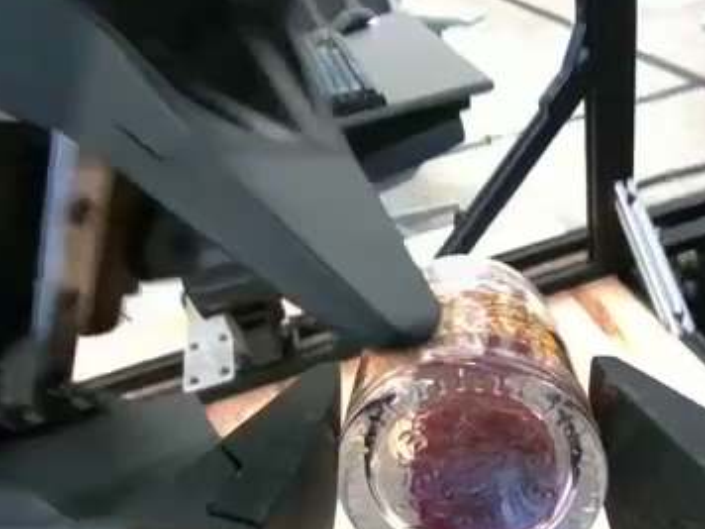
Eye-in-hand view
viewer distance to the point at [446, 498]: 0.095 m
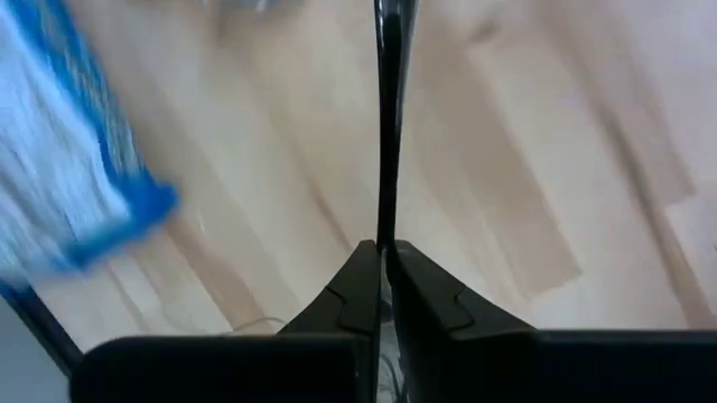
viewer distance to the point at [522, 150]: 0.168 m
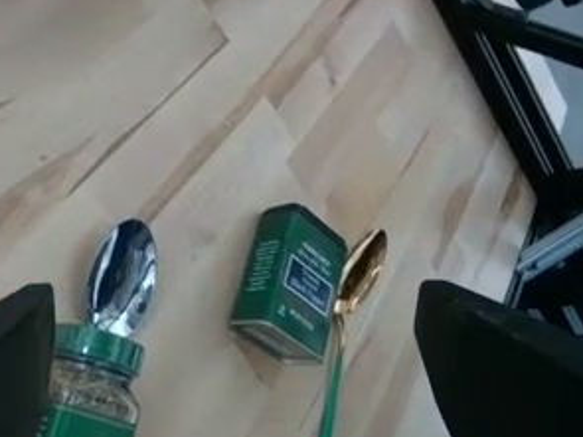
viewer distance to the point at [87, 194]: 0.321 m
